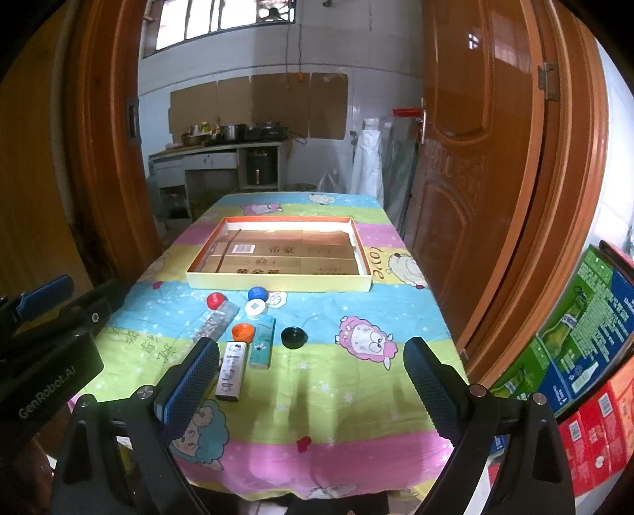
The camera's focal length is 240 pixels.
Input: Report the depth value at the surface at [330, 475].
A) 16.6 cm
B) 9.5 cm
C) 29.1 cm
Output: A
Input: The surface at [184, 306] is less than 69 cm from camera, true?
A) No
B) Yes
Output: B
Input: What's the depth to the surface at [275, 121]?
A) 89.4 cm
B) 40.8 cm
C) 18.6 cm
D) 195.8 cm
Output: D
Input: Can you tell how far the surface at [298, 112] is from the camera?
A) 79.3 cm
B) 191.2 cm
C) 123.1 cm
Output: B
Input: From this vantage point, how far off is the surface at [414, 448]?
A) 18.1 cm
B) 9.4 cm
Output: A
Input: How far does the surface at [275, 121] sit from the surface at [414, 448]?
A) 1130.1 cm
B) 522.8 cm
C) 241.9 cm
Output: C
